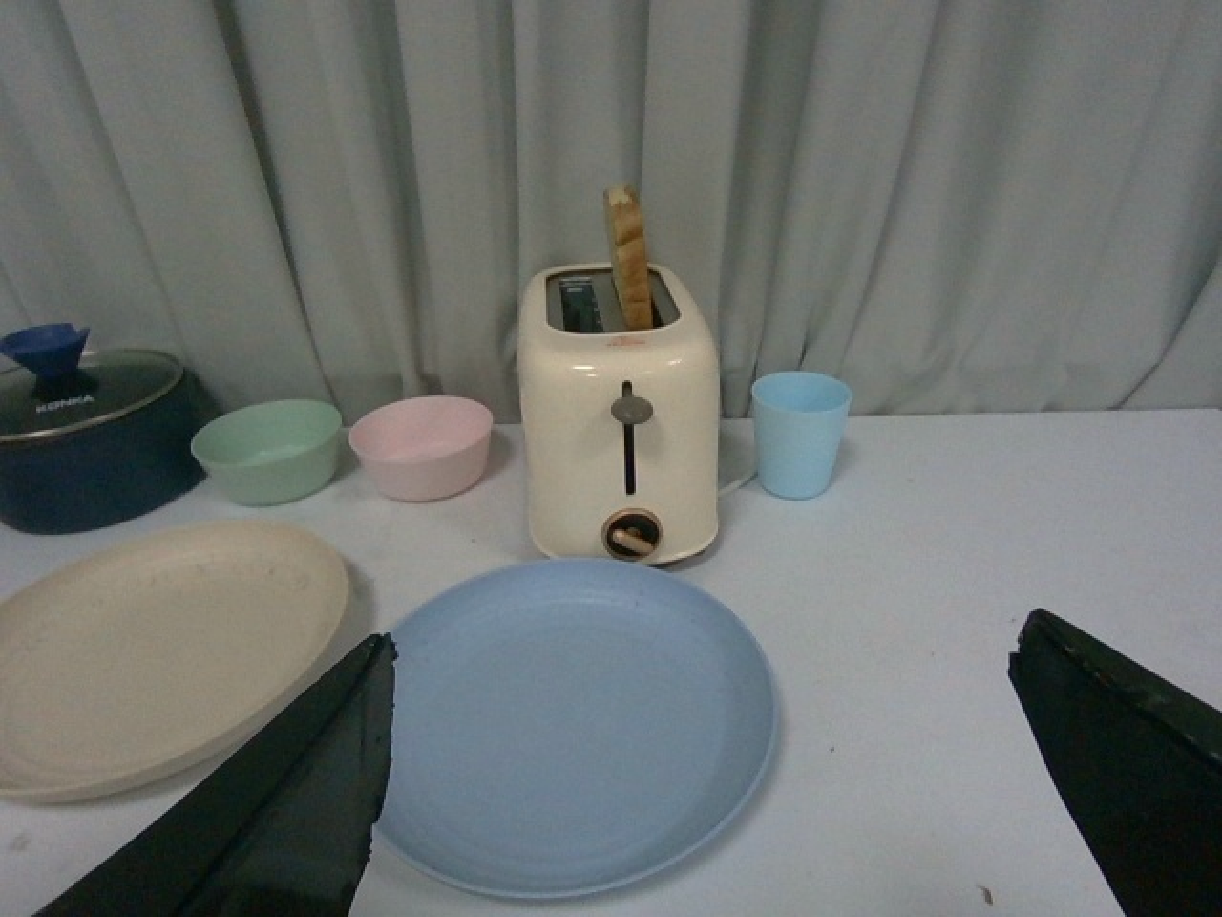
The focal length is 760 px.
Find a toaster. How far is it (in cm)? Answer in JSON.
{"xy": [621, 405], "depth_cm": 44.9}
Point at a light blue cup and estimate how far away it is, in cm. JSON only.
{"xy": [787, 459], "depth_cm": 59.6}
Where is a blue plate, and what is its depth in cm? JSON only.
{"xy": [583, 730], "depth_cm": 40.8}
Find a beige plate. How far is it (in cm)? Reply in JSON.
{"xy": [149, 654], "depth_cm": 46.7}
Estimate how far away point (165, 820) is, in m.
0.072
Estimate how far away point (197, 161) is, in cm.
57.8
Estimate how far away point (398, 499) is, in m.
0.622
